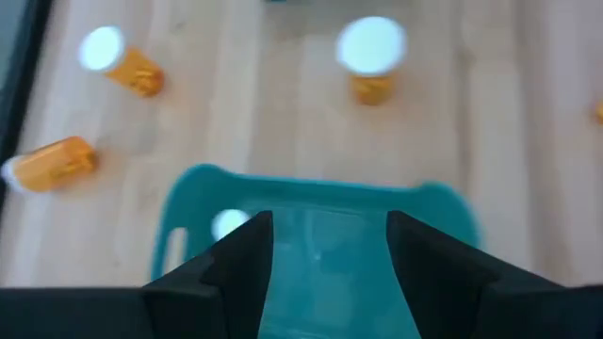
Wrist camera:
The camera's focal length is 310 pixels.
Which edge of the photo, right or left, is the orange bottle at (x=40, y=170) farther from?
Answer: Right.
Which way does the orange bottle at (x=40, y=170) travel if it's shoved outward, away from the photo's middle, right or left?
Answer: Left.
